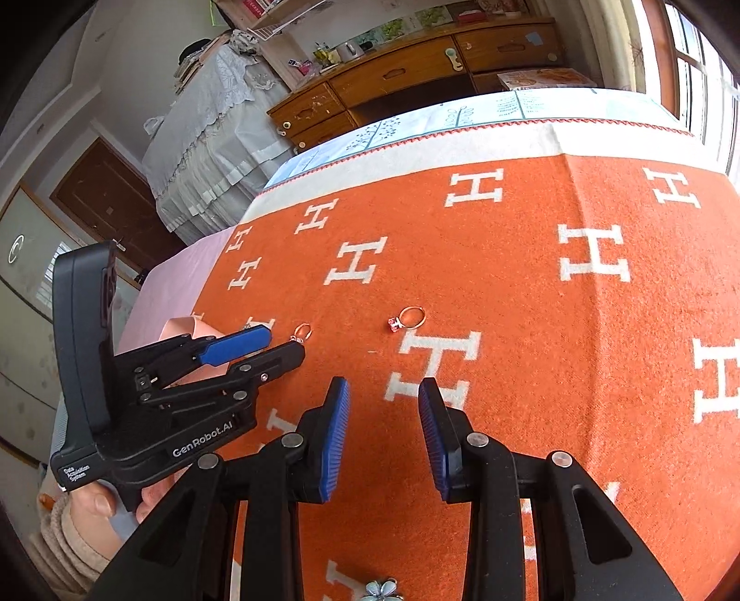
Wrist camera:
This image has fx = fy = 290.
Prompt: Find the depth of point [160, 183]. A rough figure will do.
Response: 149 cm

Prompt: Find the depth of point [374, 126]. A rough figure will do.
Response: 37 cm

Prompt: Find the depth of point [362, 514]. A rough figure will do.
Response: 13 cm

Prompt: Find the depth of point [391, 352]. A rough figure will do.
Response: 17 cm

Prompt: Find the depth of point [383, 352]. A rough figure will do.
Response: 17 cm

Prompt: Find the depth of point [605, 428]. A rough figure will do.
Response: 9 cm

